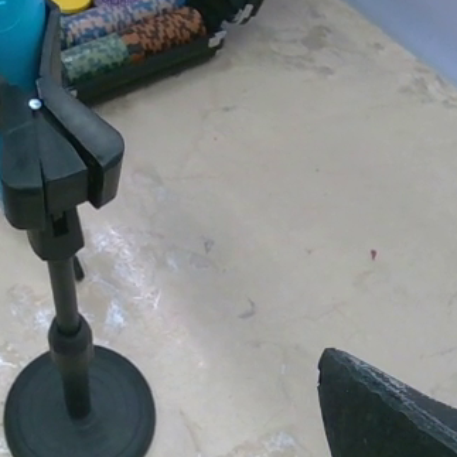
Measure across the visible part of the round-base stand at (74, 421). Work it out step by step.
Actual span ≈ 10.8 cm
Endpoints: (4, 430), (155, 412)
Span in the image = √((155 - 4)² + (430 - 412)²) = 152 px
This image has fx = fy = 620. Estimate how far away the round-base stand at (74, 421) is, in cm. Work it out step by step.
Distance = focal length · actual span / span in the image = 620 · 10.8 / 152 = 44.1 cm
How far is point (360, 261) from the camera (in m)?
0.54
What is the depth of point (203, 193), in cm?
56.6
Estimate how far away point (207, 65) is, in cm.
65.5
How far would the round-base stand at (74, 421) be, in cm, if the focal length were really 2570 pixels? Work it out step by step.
Distance = focal length · actual span / span in the image = 2570 · 10.8 / 152 = 182.6 cm
